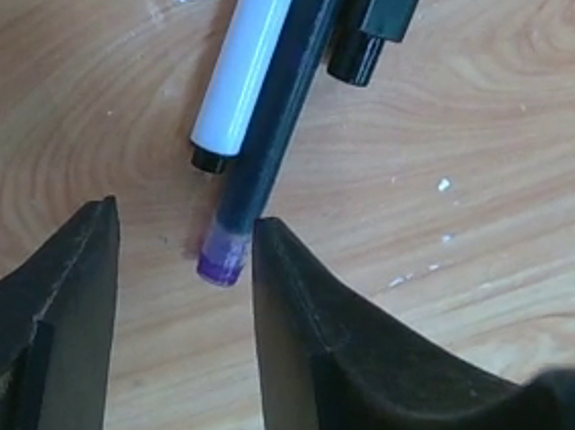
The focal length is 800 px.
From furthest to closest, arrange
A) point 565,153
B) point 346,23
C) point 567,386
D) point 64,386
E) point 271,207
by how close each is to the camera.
point 565,153, point 271,207, point 346,23, point 64,386, point 567,386

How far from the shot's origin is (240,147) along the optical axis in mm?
159

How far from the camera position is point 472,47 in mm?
173

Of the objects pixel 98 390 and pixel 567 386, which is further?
pixel 98 390

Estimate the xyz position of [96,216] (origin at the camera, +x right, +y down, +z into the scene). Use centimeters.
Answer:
(-3.3, 0.0, 13.5)

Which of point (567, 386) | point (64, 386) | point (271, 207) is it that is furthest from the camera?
point (271, 207)

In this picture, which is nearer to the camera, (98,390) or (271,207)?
(98,390)

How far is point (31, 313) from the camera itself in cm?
9.2

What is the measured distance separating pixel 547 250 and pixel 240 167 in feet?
0.29

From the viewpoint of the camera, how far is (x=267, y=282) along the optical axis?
11.3 cm

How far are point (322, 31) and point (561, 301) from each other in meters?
0.11

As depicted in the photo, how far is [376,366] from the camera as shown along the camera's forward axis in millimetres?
81

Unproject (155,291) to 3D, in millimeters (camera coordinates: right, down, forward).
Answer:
(-29, 17, 175)

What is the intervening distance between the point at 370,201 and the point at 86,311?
0.299ft

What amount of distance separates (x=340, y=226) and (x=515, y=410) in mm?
146

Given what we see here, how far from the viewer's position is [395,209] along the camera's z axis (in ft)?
0.61

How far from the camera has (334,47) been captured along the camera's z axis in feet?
0.52

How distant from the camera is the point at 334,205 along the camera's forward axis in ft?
0.59

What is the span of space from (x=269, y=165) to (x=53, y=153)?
1.69 inches

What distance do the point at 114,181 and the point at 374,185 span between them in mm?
58

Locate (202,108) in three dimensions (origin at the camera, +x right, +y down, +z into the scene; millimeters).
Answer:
(-17, -21, 153)

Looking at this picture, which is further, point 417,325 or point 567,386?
point 417,325

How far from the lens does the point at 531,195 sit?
0.647ft
